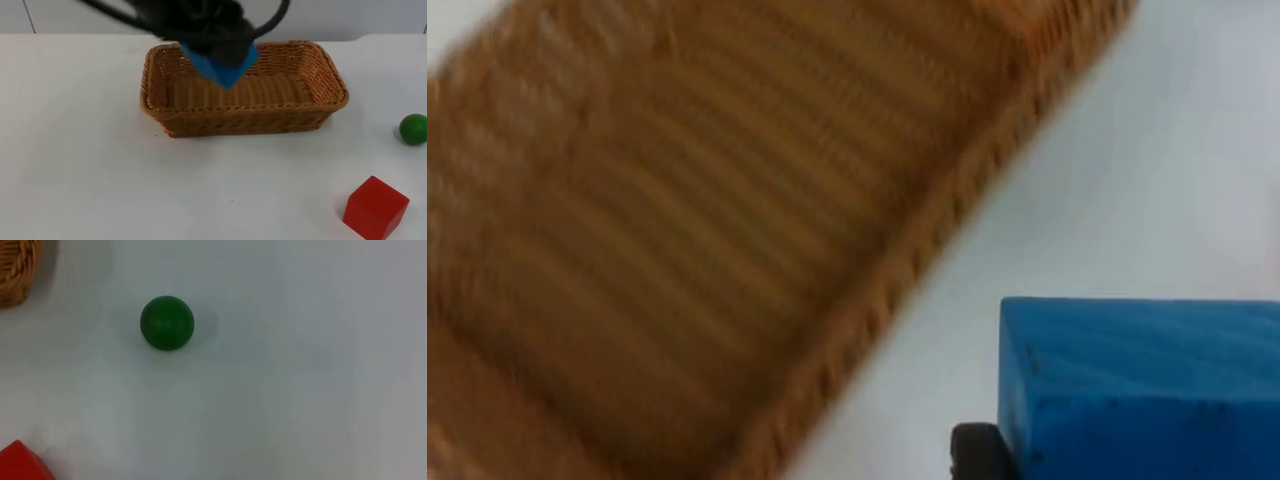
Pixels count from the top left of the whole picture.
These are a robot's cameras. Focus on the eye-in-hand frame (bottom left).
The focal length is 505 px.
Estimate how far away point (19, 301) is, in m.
0.435
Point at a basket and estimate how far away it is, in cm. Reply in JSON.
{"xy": [14, 283], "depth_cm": 37.4}
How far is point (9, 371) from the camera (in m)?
0.424
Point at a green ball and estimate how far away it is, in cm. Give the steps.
Pixel: (167, 322)
Edge pixels: (140, 323), (194, 323)
Span in the image = 194 - 140 = 54 px
Physical span: about 4.4 cm
Distance = focal length * physical span / span in the image = 505 * 4.4 / 54 = 41.1 cm
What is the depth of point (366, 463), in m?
0.393
